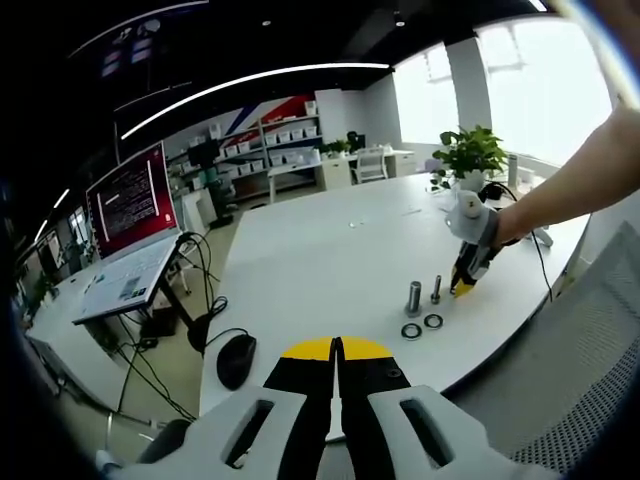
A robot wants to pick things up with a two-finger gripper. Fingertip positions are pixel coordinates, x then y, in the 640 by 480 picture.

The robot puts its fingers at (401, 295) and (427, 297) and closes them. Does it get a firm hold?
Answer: Yes

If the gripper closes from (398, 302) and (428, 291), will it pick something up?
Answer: Yes

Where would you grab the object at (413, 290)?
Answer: [[398, 294], [430, 300]]

